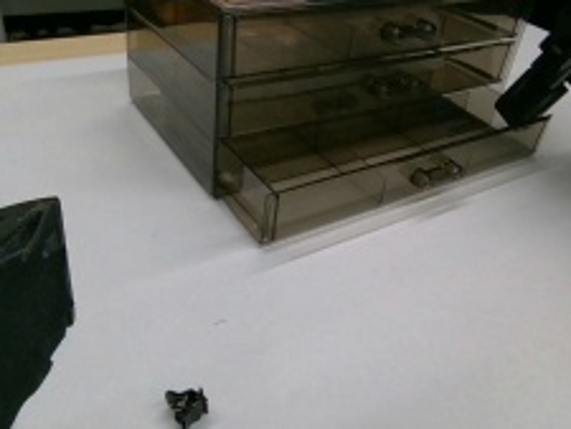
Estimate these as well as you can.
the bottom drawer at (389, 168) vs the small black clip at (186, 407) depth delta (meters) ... 0.106
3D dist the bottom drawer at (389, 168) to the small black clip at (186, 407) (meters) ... 0.169
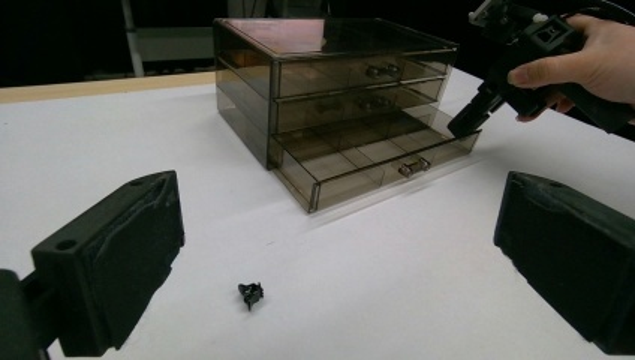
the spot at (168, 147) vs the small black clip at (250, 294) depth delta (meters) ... 0.122
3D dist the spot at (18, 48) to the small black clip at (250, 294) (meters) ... 1.363
